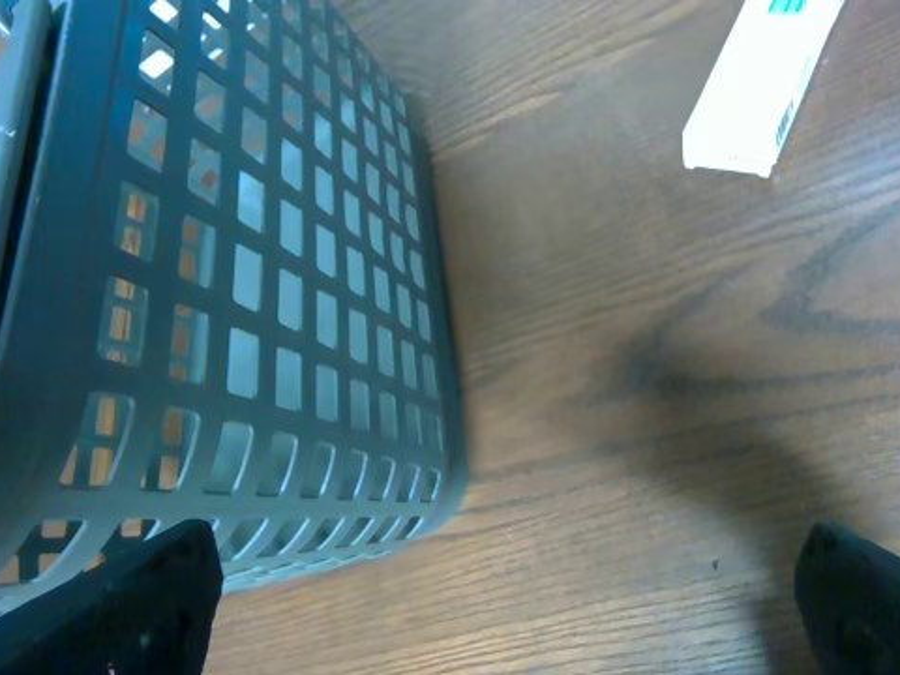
Prompt: Along the gripper's pointing direction, would the grey basket at (205, 372) lie beyond a 80 mm advance? (yes/no)
Response: Yes

Prompt: Does the grey basket at (205, 372) lie on the left-hand or right-hand side of the gripper?
Response: Left

